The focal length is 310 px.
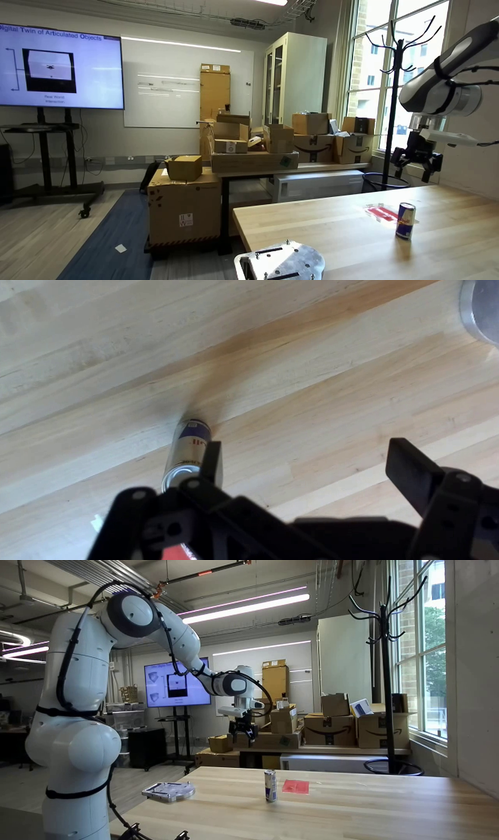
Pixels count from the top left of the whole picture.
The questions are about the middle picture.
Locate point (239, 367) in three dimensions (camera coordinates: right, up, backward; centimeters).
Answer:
(-1.2, 7.1, -41.2)

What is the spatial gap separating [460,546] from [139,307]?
1.265 ft

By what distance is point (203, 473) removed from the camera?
126mm

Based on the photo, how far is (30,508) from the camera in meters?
0.435

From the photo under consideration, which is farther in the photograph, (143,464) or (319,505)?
(319,505)

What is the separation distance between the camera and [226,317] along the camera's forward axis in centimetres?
38.9

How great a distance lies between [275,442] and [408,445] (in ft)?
1.021

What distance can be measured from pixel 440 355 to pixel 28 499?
621mm

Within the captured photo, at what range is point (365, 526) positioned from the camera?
96mm

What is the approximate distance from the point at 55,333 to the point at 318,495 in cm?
43.1

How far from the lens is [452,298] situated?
425 mm

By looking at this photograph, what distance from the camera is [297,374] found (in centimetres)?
42.7

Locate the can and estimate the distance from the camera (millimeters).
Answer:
(191, 442), 349 millimeters

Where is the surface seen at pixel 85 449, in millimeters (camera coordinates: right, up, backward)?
(-224, -41, -419)

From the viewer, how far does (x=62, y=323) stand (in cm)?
36.5

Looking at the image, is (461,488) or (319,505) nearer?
(461,488)

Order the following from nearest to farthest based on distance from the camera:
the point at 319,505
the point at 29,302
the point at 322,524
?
the point at 322,524
the point at 29,302
the point at 319,505

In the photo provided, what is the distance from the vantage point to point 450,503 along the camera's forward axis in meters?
0.097
